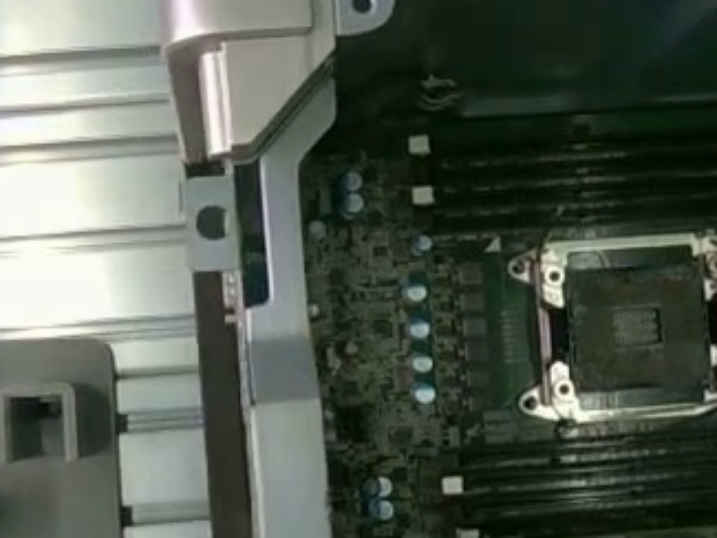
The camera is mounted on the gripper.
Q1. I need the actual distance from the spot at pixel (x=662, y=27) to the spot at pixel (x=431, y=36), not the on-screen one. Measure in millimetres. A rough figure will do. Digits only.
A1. 75

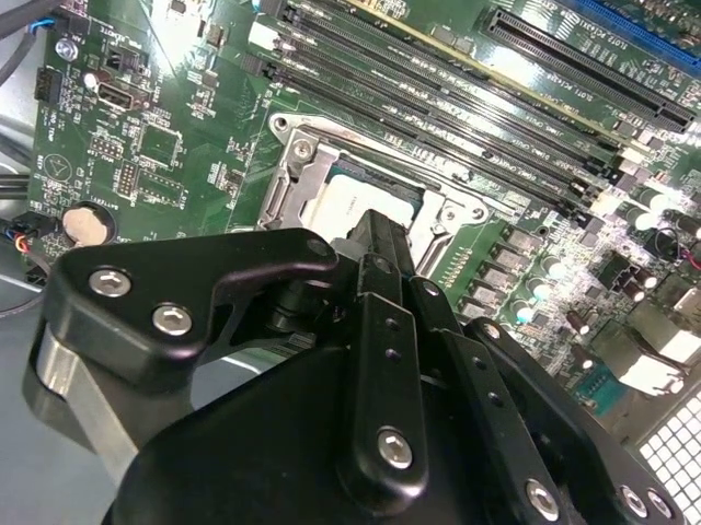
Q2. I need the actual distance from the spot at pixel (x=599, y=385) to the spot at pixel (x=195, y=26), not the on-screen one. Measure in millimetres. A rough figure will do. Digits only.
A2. 259

